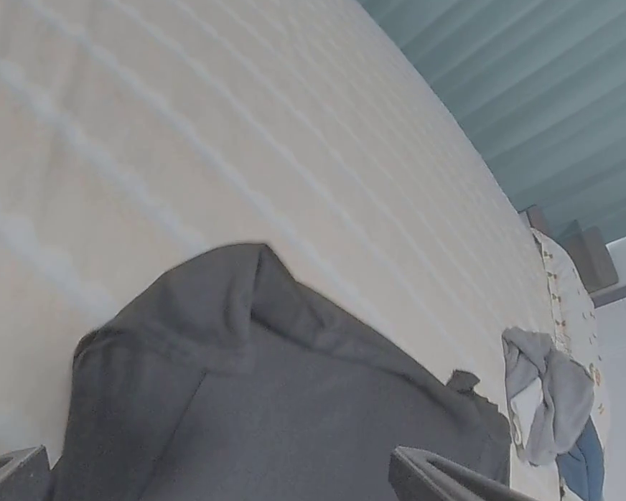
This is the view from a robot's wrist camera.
How far back from the lens is pixel x=539, y=355 in cm? Just the number.
61.2
Depth comparison between pixel x=395, y=240 and pixel x=490, y=92: which is farther?
pixel x=490, y=92
What's the camera depth reading for pixel x=469, y=16 in cm? Just the number.
119.8
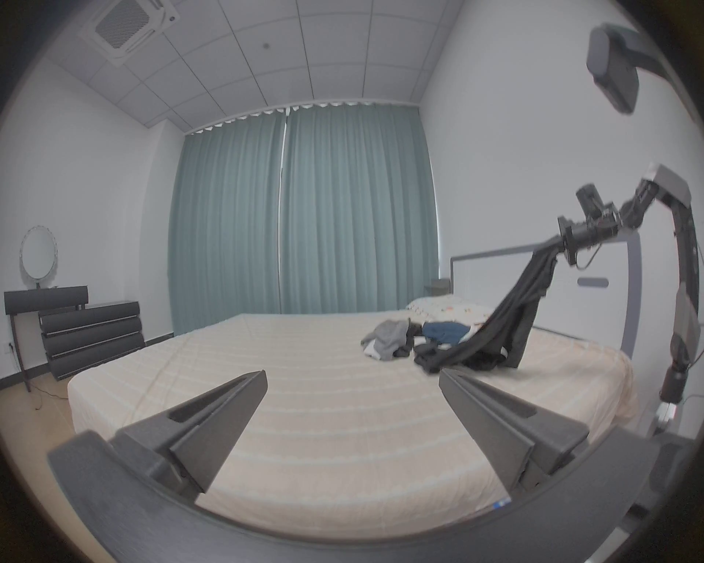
How far back from the lens is pixel x=330, y=209 in cm? Just the number.
189.8
Depth comparison between pixel x=271, y=360 and pixel x=178, y=279: which is farther?
pixel x=178, y=279
What's the camera depth reading for pixel x=200, y=249 in cm? Just the number.
188.1
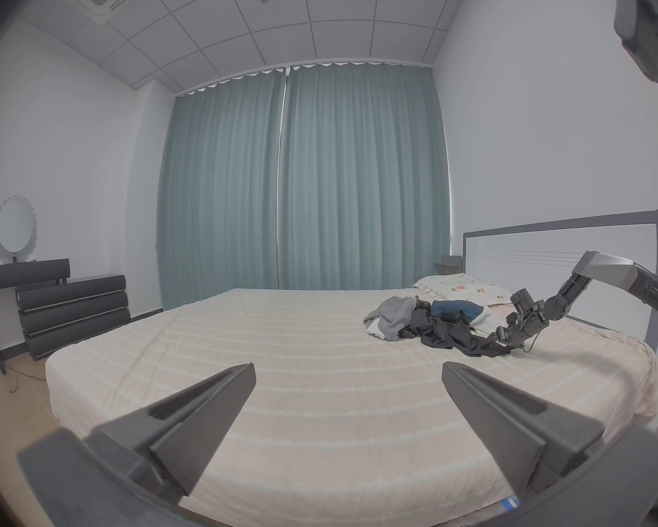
How far back from the lens is pixel x=210, y=303 in cm? Just the number.
120.1
Depth comparison between pixel x=459, y=283 and pixel x=243, y=263: which is farther?
pixel x=243, y=263
What's the camera depth reading for pixel x=211, y=243 in cm? Just the number.
204.3
